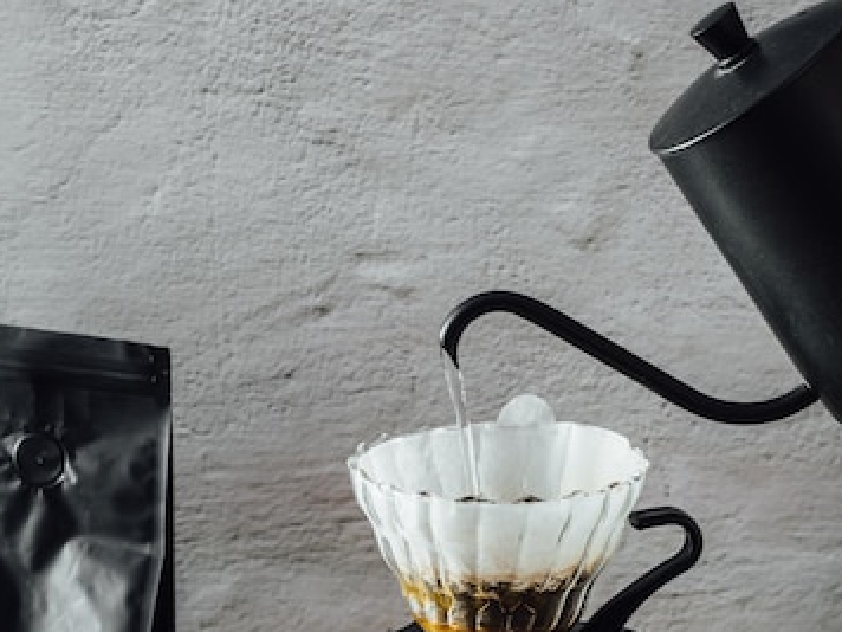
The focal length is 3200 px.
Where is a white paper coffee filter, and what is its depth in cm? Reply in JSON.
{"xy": [509, 507], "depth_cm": 121.9}
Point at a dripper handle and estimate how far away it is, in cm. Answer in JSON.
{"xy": [625, 602], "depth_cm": 126.6}
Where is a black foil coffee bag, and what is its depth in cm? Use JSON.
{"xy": [39, 576], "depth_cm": 142.5}
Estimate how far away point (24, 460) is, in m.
1.43
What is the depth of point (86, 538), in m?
1.42
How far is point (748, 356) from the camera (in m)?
1.46
